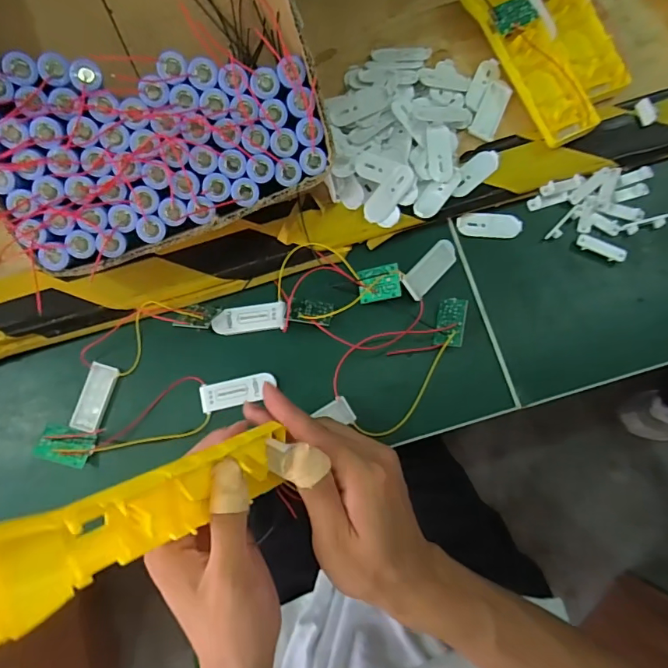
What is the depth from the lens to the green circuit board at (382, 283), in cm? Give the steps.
Edge pixels: (359, 288), (400, 279)
Actual size parallel to the image plane ≈ 3.2 cm
Apparent size = √((400 - 359)² + (288 - 279)²) = 42 px
Focal length ≈ 480 px
Depth = focal length · actual size / apparent size = 480 · 3.2 / 42 = 36.6 cm
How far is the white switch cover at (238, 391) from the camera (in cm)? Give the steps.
Edge pixels: (200, 400), (277, 384)
Actual size parallel to the image plane ≈ 5.9 cm
Apparent size = √((277 - 200)² + (400 - 384)²) = 79 px
Depth = focal length · actual size / apparent size = 480 · 5.9 / 79 = 35.8 cm
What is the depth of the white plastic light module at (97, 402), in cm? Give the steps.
Edge pixels: (107, 365), (82, 432)
Actual size parallel to the image plane ≈ 5.5 cm
Apparent size = √((107 - 82)² + (432 - 365)²) = 72 px
Depth = focal length · actual size / apparent size = 480 · 5.5 / 72 = 36.7 cm
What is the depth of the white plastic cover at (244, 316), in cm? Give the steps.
Edge pixels: (210, 324), (286, 314)
Actual size parallel to the image plane ≈ 6.0 cm
Apparent size = √((286 - 210)² + (324 - 314)²) = 77 px
Depth = focal length · actual size / apparent size = 480 · 6.0 / 77 = 37.4 cm
